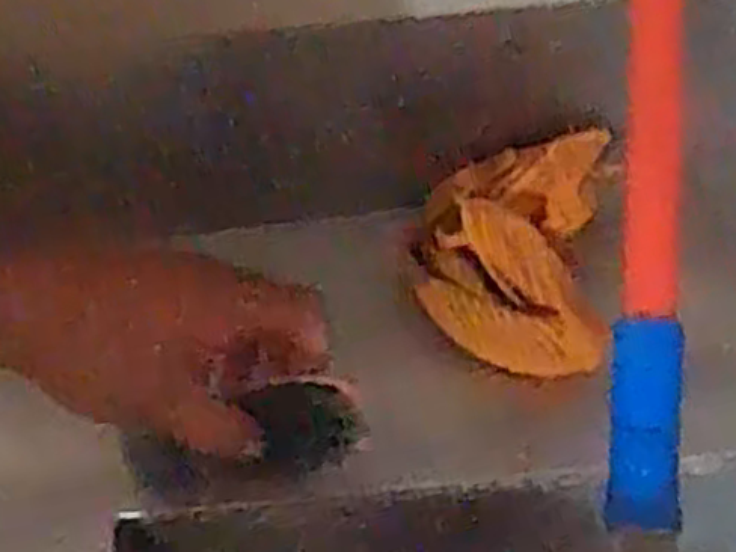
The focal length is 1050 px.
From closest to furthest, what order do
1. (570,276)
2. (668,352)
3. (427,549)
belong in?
1. (668,352)
2. (570,276)
3. (427,549)

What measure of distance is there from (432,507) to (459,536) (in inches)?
1.10

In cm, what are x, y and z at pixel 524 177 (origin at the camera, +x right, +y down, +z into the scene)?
(9.5, -6.0, 63.2)

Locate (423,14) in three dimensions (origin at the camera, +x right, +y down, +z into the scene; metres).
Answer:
(0.031, -0.147, 0.588)

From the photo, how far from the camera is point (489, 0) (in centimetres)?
58.1

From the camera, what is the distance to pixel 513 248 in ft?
2.052

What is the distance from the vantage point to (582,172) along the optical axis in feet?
2.036

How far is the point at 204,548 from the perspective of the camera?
0.677 m

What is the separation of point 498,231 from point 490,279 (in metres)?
0.030

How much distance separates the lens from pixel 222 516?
0.679m

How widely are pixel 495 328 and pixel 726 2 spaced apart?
0.783ft

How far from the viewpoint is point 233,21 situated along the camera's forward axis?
0.591m

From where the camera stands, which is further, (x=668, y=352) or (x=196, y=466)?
(x=196, y=466)

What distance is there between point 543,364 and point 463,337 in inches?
2.00

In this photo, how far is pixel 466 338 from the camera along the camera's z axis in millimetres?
635

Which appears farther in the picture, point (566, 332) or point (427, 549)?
point (427, 549)

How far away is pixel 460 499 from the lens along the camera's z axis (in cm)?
66.1

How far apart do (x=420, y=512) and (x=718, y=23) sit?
35.7 cm

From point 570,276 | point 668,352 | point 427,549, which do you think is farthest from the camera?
point 427,549

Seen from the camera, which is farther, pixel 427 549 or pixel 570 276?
pixel 427 549

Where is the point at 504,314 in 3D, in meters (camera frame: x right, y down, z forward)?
(0.082, 0.023, 0.627)

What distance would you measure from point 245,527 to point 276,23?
319 mm

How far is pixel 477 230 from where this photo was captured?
631 millimetres
